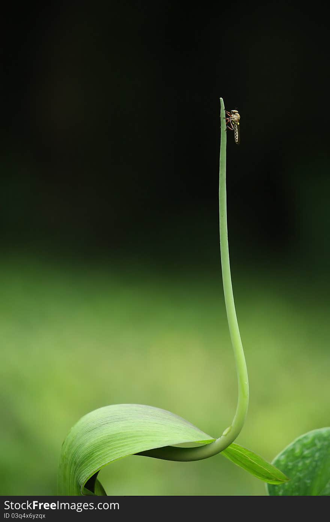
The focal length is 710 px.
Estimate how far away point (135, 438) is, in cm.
22.6
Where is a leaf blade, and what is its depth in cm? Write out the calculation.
Position in the image: (254, 464)
Edge pixels: (226, 448), (285, 481)
Apparent size = √((285 − 226)² + (481 − 448)²) = 68 px
Actual size ≈ 2.3 cm
Depth = focal length × actual size / apparent size = 710 × 2.3 / 68 = 24.0 cm
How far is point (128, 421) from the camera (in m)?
0.232
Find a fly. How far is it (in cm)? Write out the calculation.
Position in the image: (233, 124)
Edge pixels: (231, 110), (238, 144)
Apparent size = √((238 − 231)² + (144 − 110)²) = 35 px
Actual size ≈ 1.3 cm
Depth = focal length × actual size / apparent size = 710 × 1.3 / 35 = 26.4 cm
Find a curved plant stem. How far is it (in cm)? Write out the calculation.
Position in the image: (233, 335)
Edge pixels: (210, 456), (223, 100)
Apparent size = √((223 − 210)² + (456 − 100)²) = 356 px
Actual size ≈ 11.3 cm
Depth = focal length × actual size / apparent size = 710 × 11.3 / 356 = 22.5 cm
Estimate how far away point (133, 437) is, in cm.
22.6
